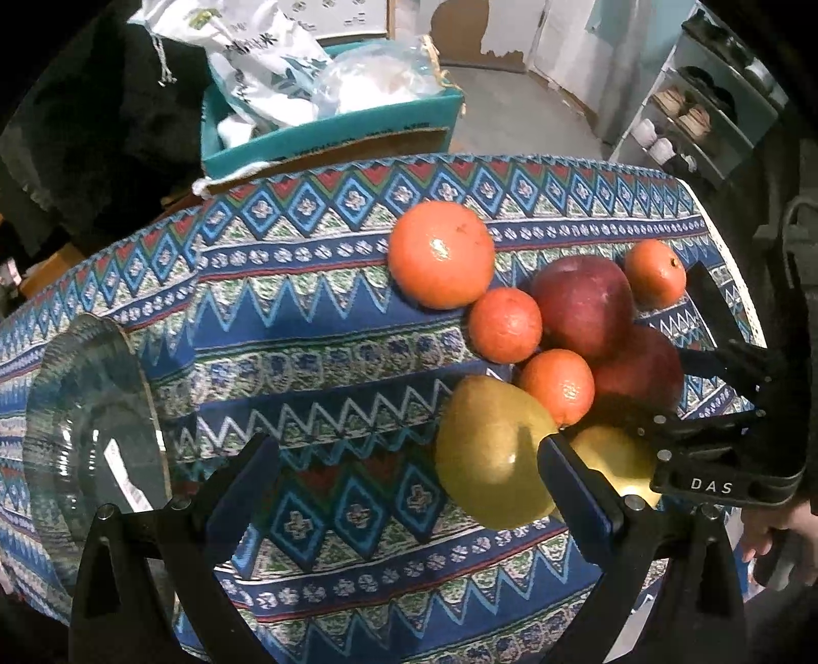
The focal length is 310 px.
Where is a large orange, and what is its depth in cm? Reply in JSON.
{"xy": [441, 247], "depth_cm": 15.8}
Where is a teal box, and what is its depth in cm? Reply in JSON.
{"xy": [438, 111], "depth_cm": 33.4}
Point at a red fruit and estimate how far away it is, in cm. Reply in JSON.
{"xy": [583, 296], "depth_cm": 15.5}
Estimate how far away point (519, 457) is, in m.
0.124
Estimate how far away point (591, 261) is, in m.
0.165
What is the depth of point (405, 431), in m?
0.174
